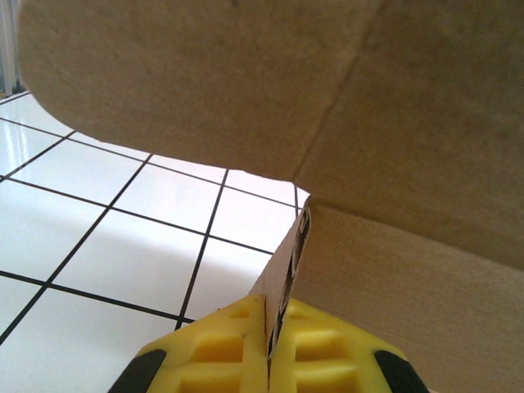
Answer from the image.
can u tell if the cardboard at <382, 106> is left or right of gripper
right

